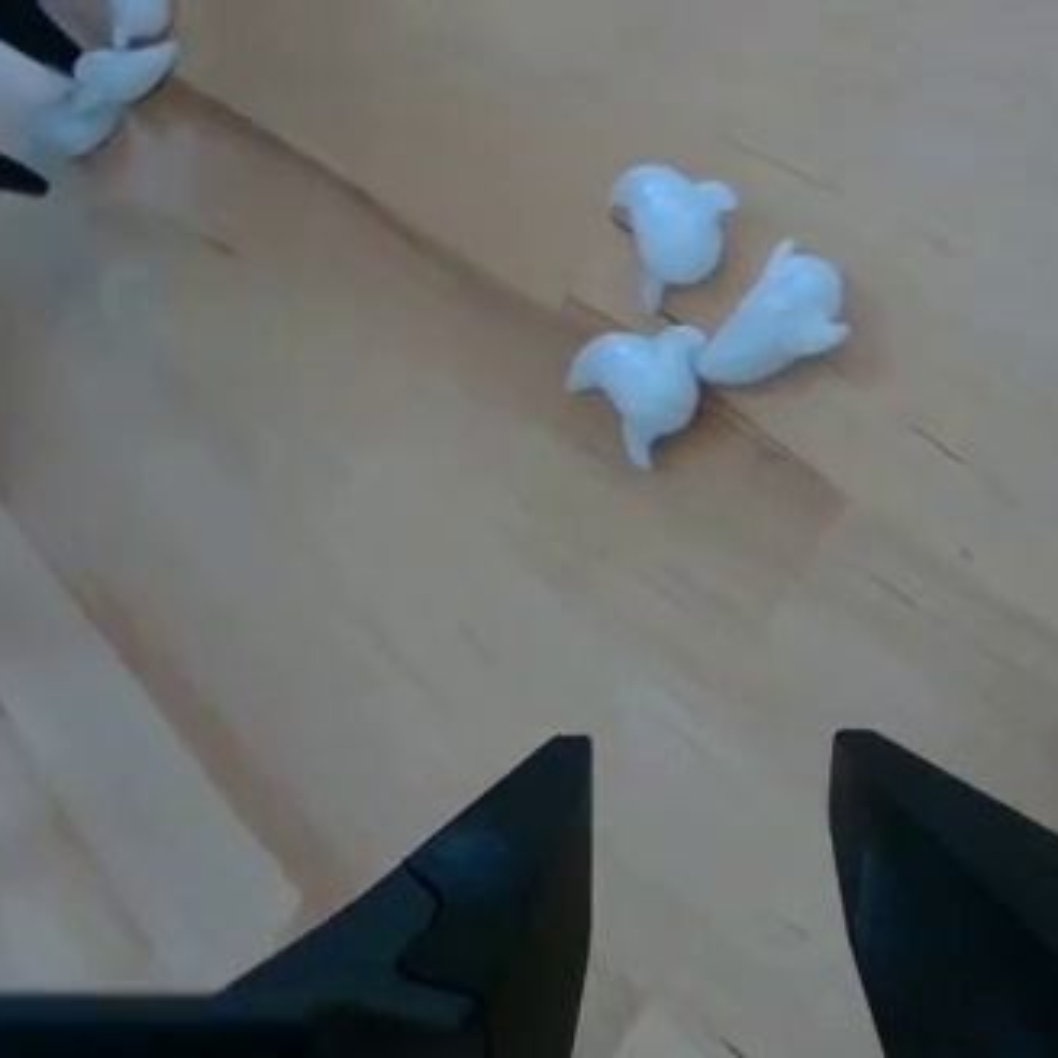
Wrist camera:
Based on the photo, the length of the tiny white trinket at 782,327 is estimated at 0.9 inches.
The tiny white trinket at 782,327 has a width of 0.6 inches.
